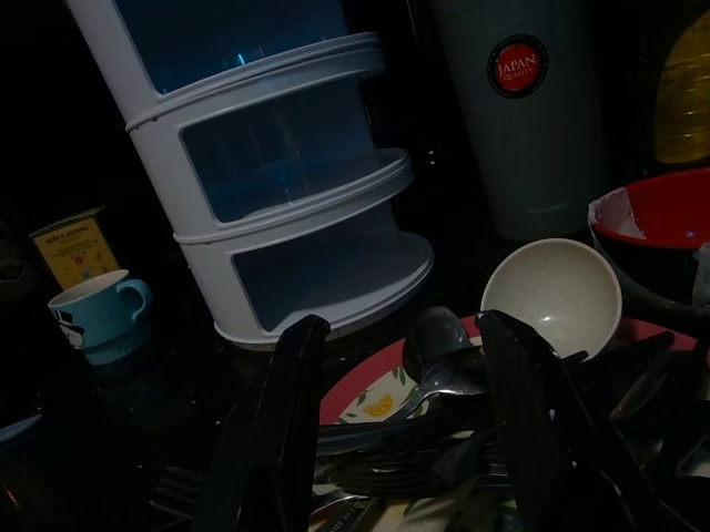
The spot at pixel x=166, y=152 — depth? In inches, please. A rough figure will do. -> 13 in
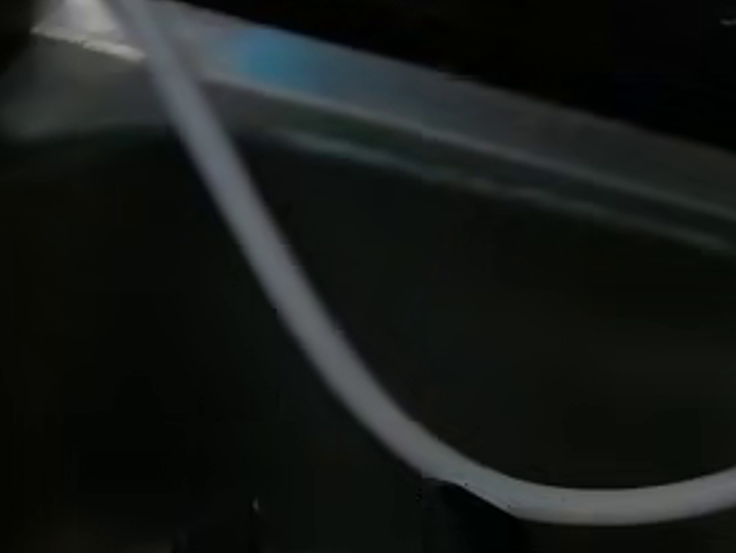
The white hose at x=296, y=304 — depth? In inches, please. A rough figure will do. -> 12 in
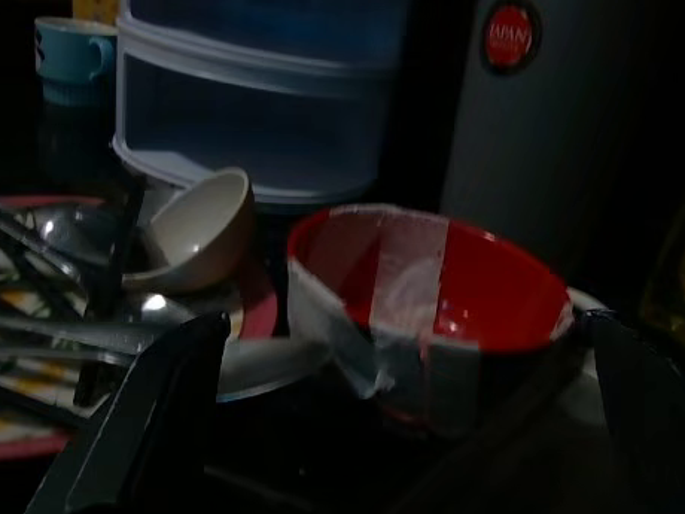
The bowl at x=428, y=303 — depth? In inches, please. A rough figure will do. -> 13 in
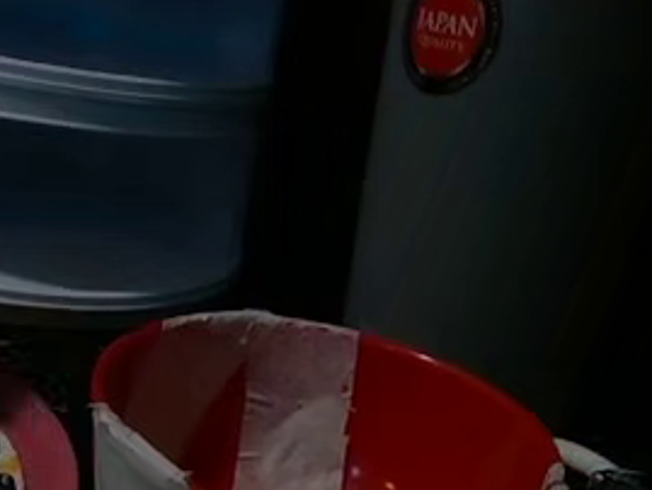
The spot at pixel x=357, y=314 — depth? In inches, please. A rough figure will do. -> 18 in
